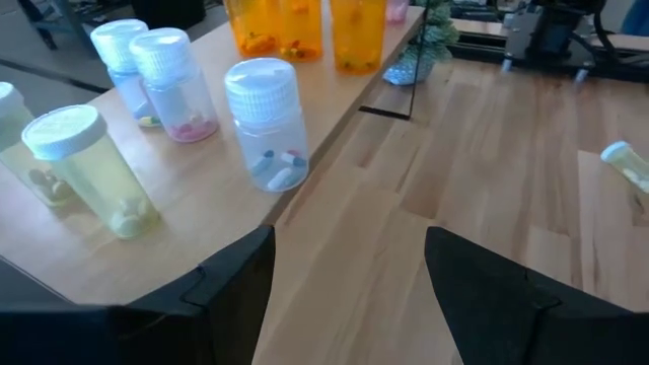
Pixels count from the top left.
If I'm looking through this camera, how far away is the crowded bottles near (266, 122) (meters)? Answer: 0.150
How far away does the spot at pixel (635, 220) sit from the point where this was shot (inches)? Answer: 12.7
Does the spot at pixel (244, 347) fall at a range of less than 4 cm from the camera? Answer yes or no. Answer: no
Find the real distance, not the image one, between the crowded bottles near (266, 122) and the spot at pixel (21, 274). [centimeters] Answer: 10.6
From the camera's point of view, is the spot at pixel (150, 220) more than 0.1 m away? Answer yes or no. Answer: yes
